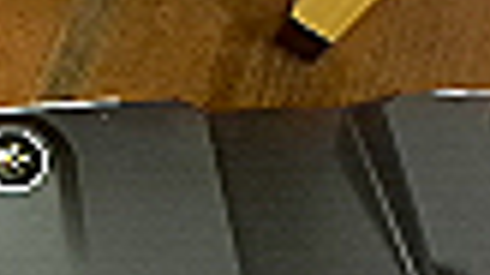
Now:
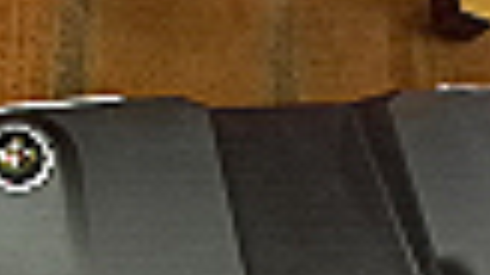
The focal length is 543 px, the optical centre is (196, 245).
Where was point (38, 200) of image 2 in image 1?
moved
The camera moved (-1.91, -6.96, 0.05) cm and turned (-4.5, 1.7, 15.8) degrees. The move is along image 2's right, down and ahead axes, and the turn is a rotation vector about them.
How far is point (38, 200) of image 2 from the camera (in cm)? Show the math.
Match in image 1: it moved, so can't triangulate
Depth ≈ 43.6 cm
